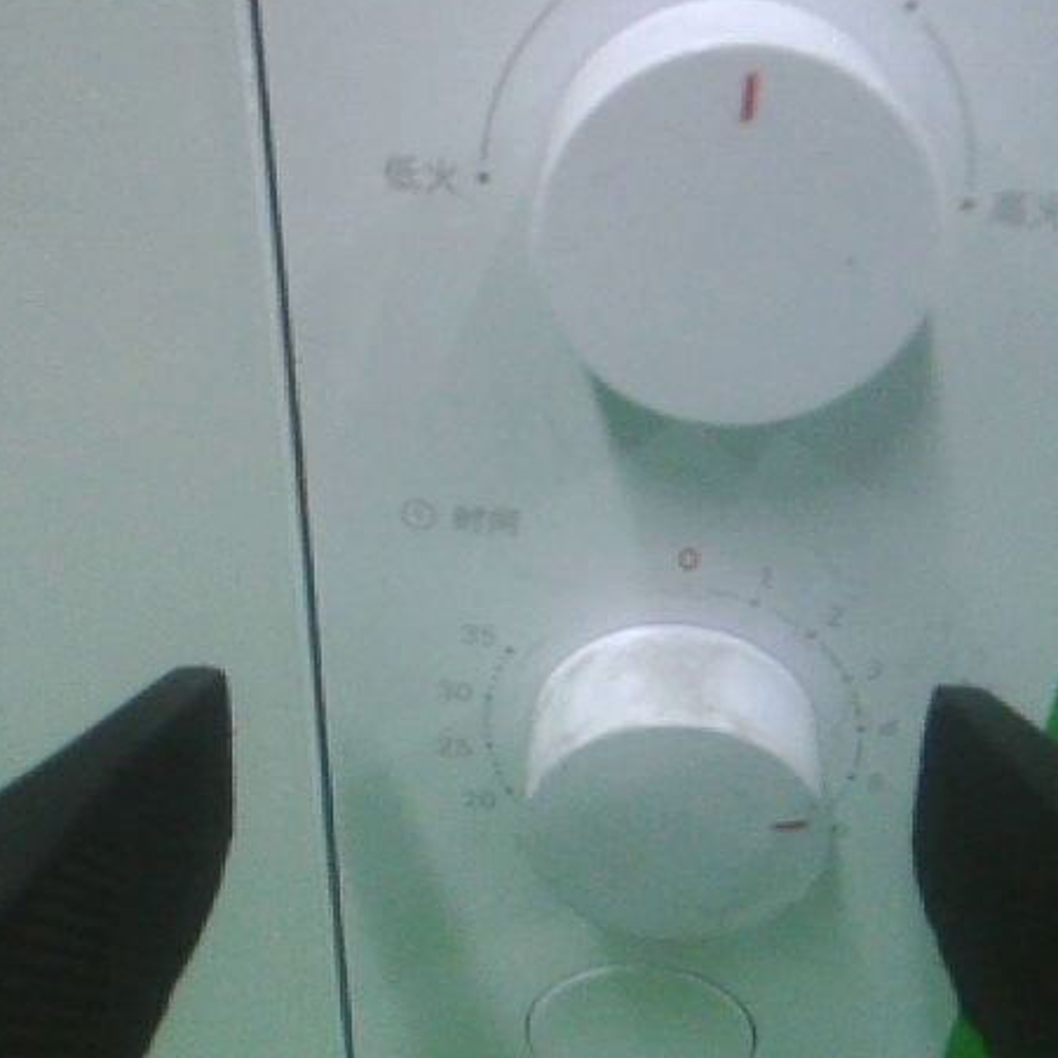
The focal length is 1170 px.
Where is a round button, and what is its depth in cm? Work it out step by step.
Pixel: (636, 1019)
Endpoints: (529, 1011), (747, 1011)
Apparent size = 747 - 529 = 218 px
Physical size: about 3.3 cm
Distance from the camera = focal length * physical size / apparent size = 1170 * 3.3 / 218 = 17.7 cm
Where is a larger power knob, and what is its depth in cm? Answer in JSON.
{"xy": [742, 212], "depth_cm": 10.2}
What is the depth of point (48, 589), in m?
0.14
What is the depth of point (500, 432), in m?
0.13
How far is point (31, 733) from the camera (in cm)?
15.4
